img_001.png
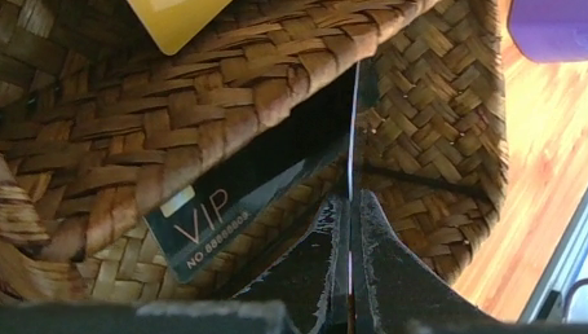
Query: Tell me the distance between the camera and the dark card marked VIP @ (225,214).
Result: 7 inches
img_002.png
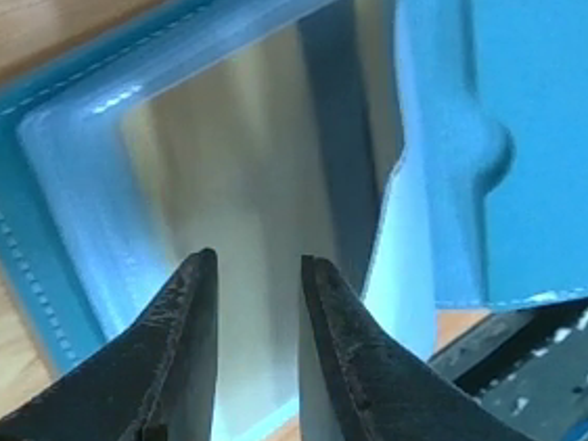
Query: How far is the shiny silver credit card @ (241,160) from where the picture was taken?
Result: 6 inches
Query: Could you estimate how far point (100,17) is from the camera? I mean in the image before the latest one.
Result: 6 inches
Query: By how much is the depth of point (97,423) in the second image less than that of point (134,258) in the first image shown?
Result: 4 inches
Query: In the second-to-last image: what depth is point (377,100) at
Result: 9 inches
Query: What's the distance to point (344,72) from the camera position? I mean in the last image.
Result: 6 inches
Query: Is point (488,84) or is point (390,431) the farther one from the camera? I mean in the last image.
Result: point (488,84)
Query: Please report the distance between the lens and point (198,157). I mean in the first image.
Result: 4 inches
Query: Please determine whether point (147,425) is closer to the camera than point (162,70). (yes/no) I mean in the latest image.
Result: yes
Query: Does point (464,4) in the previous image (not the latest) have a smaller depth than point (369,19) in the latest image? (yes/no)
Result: no
